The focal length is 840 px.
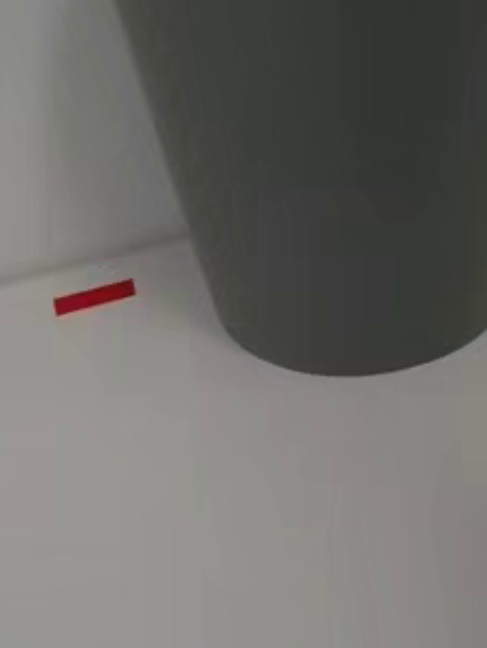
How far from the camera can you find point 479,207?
349 millimetres

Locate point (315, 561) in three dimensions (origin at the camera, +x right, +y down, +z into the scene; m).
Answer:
(0.027, 0.086, 0.308)

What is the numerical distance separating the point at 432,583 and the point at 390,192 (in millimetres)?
146

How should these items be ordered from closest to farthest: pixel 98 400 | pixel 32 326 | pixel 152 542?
pixel 152 542
pixel 98 400
pixel 32 326

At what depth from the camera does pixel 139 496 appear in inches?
13.84

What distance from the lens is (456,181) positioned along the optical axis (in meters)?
0.33

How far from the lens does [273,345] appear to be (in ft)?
1.30

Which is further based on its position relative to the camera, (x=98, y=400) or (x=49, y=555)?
(x=98, y=400)

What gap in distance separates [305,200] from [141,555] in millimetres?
151

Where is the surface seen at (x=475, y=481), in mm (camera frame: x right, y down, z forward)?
(91, 61, 326)

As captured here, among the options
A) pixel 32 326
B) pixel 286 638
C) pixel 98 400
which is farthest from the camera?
pixel 32 326

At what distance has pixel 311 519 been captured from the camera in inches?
12.82

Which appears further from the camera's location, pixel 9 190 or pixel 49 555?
pixel 9 190

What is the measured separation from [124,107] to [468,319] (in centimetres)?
22.3

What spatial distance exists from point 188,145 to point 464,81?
115 millimetres

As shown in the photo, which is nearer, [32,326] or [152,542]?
[152,542]

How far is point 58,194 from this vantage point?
1.593 feet

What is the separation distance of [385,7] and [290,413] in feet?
0.59

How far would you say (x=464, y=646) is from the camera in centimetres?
27.0

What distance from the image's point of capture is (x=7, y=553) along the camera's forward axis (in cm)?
34.0

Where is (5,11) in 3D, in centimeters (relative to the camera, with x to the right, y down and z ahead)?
(-12.2, -16.0, 42.2)

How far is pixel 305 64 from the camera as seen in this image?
0.29m

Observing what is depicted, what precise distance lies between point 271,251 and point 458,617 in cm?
16.0
